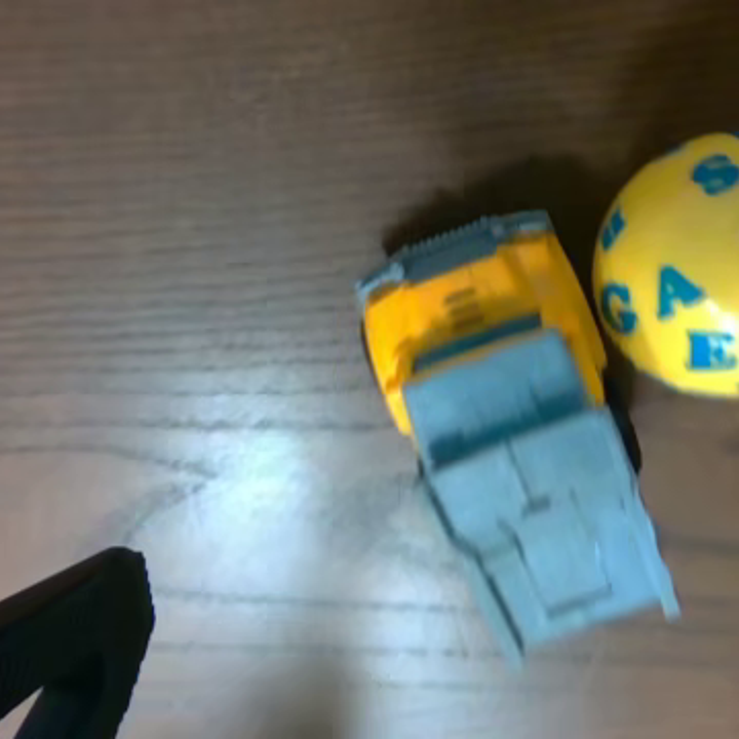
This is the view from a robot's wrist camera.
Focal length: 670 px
Q1. Check the distance from my fingertips to the yellow ball. In centimetres, please.
A1. 9.5 cm

